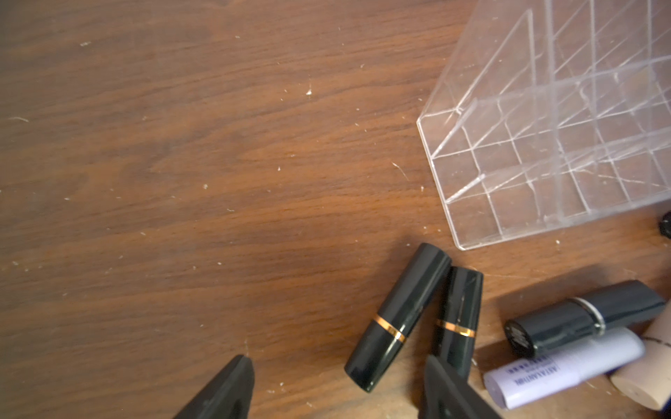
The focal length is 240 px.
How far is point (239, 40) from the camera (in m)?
0.178
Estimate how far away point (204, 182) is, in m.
0.156
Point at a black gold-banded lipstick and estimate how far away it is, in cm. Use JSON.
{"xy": [395, 320], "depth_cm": 12.5}
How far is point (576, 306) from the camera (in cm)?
12.9
